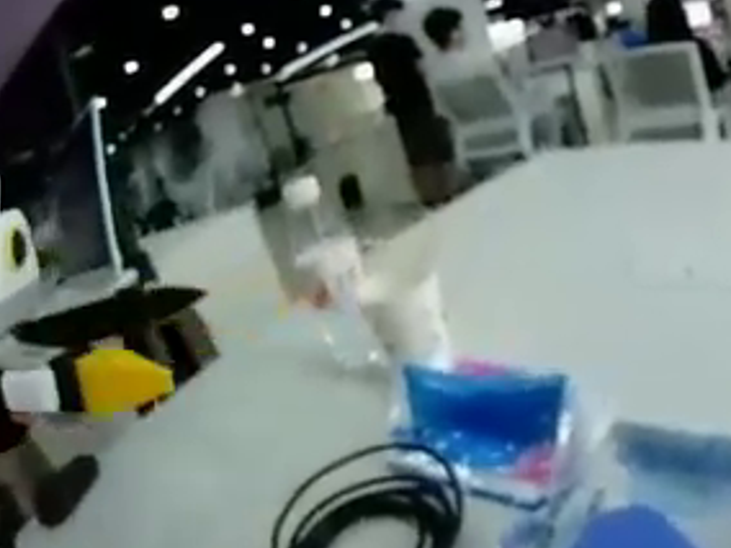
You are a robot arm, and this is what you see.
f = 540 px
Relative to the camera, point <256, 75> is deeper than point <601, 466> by 5.16 meters.
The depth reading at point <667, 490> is 0.22 meters.
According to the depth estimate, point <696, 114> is 1.95 meters from the camera.
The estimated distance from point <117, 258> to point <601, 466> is 0.64 meters.
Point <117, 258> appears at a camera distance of 0.68 meters.
